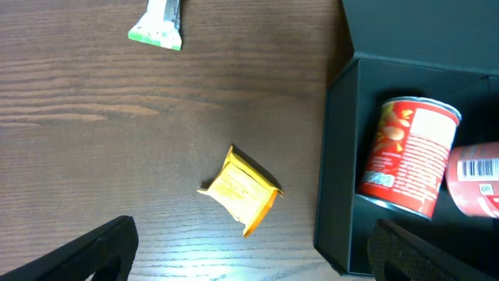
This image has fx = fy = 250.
quick one: in the image, would the small yellow foil packet at (x=239, y=188) go down or up to get to the red can at (x=419, y=121)?
[1] down
[2] up
Answer: 2
Imagine someone sliding the red can at (x=419, y=121) over to the small yellow foil packet at (x=239, y=188). Right or left, in the image?
[1] right
[2] left
Answer: 2
